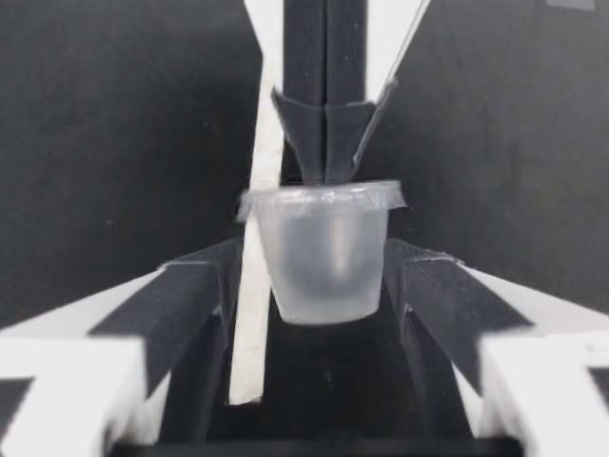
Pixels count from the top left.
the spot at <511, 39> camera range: 20.9 cm.
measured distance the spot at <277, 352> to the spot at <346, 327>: 2.1 cm.
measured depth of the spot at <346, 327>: 17.6 cm.
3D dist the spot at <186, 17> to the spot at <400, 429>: 14.6 cm.
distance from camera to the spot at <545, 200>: 19.3 cm.
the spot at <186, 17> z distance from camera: 20.0 cm.
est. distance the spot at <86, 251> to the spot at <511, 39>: 15.5 cm.
